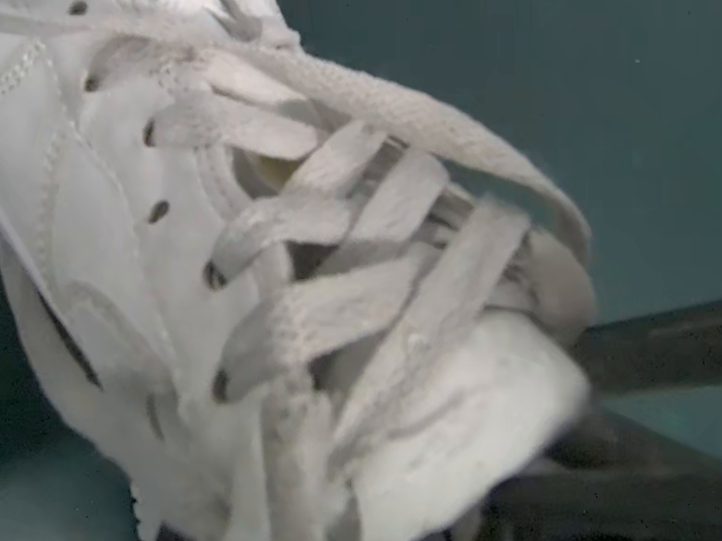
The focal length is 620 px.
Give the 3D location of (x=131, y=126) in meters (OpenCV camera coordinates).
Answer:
(-0.035, -0.020, 0.088)

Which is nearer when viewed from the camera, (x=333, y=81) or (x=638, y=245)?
(x=333, y=81)

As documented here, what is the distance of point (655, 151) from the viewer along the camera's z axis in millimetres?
345

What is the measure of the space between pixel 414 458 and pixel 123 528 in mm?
109

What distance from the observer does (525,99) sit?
28.4cm

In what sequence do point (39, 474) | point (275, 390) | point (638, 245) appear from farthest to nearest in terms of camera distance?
point (638, 245)
point (39, 474)
point (275, 390)

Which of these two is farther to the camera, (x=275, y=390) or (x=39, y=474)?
(x=39, y=474)

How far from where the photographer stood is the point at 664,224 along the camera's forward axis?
13.34 inches

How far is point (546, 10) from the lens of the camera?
303 mm

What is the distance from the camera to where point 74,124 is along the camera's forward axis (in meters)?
0.09

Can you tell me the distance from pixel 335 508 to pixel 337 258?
0.090 ft

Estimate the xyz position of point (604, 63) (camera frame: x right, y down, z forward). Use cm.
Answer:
(11.9, -10.0, 32.7)

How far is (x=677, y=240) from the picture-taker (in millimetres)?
344

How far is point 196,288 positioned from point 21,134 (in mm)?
43

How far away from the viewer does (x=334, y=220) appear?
0.280 ft

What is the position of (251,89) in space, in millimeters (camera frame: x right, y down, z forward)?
(-17, -27, 93)

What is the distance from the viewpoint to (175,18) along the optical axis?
0.10 m

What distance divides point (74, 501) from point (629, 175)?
281 mm

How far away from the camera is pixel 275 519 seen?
7.1 centimetres

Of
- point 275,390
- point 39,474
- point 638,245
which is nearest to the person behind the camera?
point 275,390

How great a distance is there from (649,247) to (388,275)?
0.27 meters
